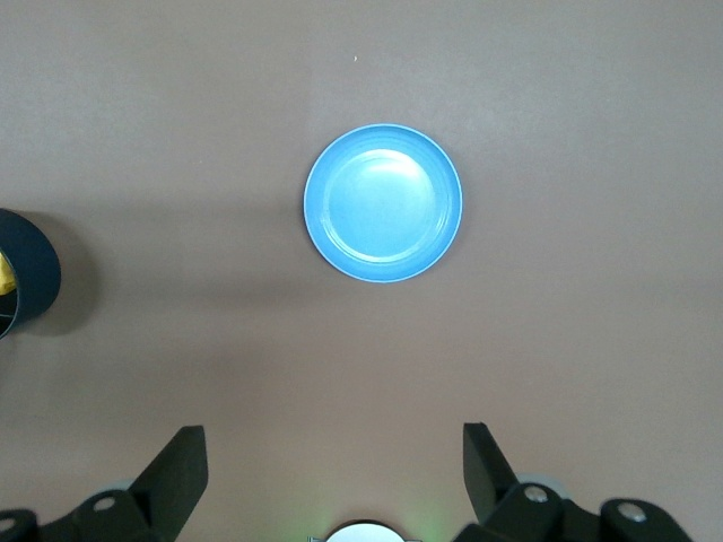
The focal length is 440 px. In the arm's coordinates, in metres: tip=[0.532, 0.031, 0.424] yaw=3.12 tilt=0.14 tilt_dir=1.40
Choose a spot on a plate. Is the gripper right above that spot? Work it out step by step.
Plate: at (382, 194)
Going straight down, the gripper lands at: (358, 237)
Gap right in the picture: about 0.031 m
Gap up in the picture: about 0.055 m
Picture right, in the arm's axes = (cos(yaw), sin(yaw)) = (cos(3.12), sin(3.12)) = (-1.000, 0.022)
Picture up, in the arm's axes = (-sin(yaw), cos(yaw)) = (-0.022, -1.000)
Move = gap right * picture right + gap up * picture up = 0.031 * (-1.000, 0.022) + 0.055 * (-0.022, -1.000) = (-0.032, -0.054) m
Goal = tip + move = (0.532, 0.031) + (-0.032, -0.054) = (0.500, -0.023) m
Distance to move = sqrt((-0.032)^2 + (-0.054)^2) = 0.063 m
Lined up (within 0.02 m)? 0.063 >= 0.02, so no
